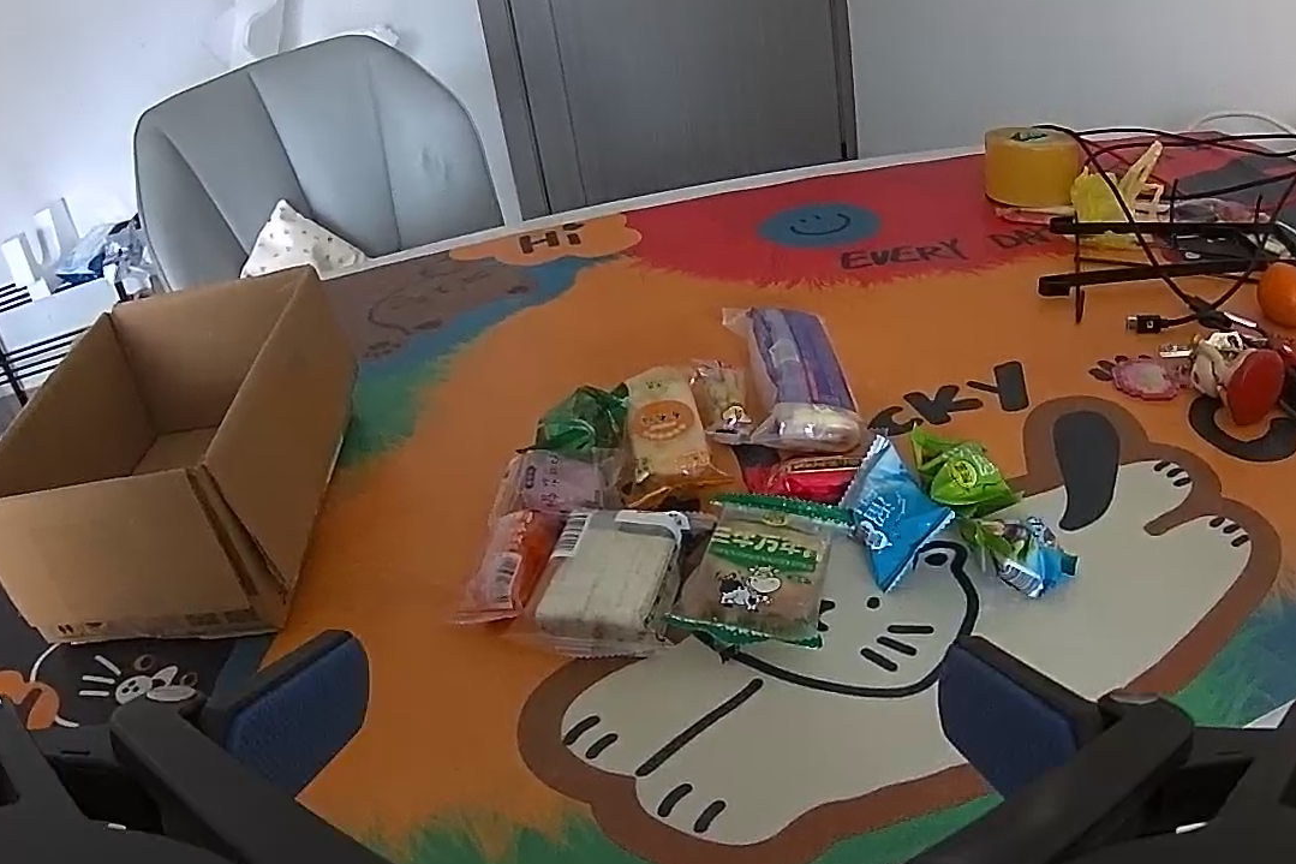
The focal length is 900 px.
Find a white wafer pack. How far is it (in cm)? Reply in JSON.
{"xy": [605, 583], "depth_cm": 36.0}
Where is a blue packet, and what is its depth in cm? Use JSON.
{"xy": [894, 517], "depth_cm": 36.0}
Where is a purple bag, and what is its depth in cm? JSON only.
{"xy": [798, 379], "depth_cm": 44.8}
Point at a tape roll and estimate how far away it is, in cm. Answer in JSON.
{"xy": [1032, 162], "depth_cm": 64.7}
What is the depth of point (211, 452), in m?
0.345
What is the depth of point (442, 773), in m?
0.319
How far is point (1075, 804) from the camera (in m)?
0.067
